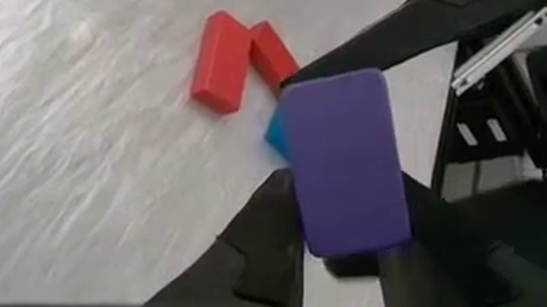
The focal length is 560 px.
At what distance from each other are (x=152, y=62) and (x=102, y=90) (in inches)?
1.59

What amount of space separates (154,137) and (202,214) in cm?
5.6

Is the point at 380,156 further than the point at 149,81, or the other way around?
the point at 149,81

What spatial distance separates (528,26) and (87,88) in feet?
1.88

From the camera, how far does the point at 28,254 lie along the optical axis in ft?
0.84

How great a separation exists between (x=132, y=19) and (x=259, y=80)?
0.11m

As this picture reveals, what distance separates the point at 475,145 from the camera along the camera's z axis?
2.808 feet

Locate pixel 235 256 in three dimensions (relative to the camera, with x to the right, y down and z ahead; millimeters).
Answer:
(-5, 13, 72)

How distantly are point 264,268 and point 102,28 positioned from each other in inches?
10.51

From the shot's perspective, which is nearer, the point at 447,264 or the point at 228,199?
the point at 447,264

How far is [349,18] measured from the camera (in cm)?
51.5

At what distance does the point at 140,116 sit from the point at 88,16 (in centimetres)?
6.2

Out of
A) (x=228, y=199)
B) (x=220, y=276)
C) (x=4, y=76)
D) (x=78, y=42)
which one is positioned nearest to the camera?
(x=220, y=276)

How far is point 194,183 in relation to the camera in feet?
1.10

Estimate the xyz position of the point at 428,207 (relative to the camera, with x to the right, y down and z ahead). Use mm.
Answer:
(24, 8, 86)

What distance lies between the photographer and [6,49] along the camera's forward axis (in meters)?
0.26

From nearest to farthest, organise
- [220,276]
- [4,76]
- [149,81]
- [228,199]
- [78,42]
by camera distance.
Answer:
1. [220,276]
2. [4,76]
3. [78,42]
4. [149,81]
5. [228,199]

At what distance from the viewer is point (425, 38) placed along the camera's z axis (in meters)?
0.12

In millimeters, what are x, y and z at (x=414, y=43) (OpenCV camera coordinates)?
(31, -24, 122)

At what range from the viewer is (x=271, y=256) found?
72mm

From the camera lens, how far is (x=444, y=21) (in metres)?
0.12

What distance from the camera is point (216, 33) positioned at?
13.88 inches
